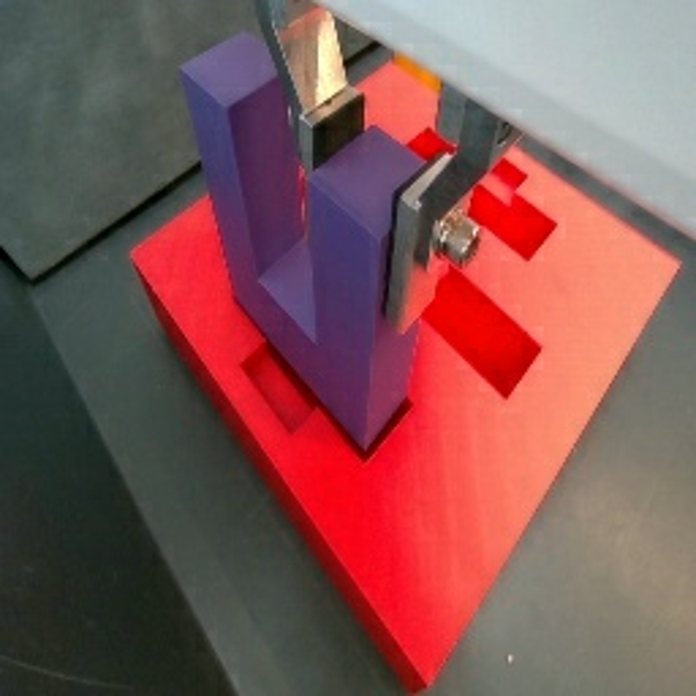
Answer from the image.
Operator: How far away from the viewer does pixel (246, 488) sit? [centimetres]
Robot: about 24.3 centimetres
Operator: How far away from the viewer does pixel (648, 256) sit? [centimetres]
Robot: about 24.5 centimetres
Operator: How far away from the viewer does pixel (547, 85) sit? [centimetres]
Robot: about 6.2 centimetres
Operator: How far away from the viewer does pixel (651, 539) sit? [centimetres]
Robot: about 22.9 centimetres
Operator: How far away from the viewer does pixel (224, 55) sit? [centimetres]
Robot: about 16.8 centimetres
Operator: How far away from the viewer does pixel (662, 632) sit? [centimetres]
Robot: about 20.9 centimetres
